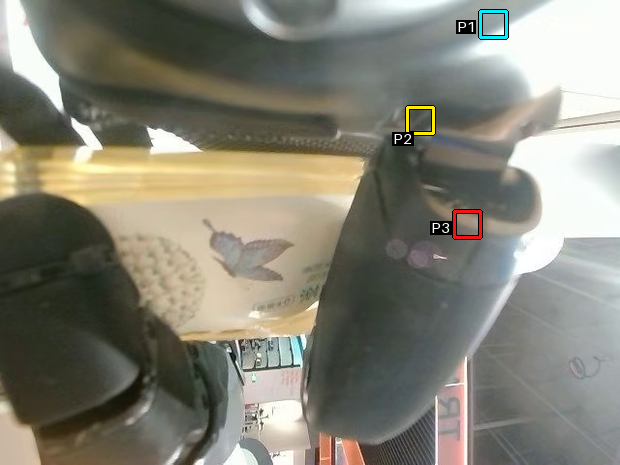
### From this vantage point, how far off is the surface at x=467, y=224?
52 millimetres

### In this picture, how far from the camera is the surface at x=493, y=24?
46 millimetres

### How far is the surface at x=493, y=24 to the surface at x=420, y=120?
17 millimetres

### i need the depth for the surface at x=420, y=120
56 millimetres

